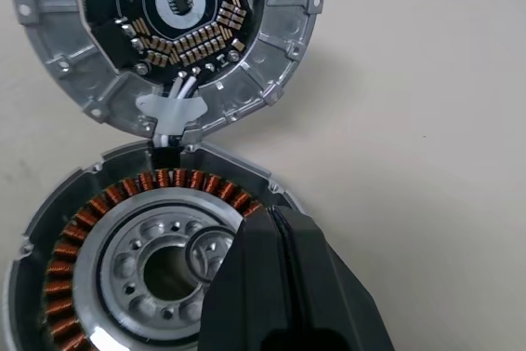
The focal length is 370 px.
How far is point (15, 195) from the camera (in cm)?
14.9
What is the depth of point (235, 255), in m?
0.073
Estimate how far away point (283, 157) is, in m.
0.170
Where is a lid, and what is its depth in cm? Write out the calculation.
Position in the image: (151, 28)
Edge pixels: (34, 49), (305, 49)
Size in pixels = 305 - 34 = 271 px
True size ≈ 8.7 cm
Depth = focal length * true size / size in pixels = 370 * 8.7 / 271 = 11.9 cm
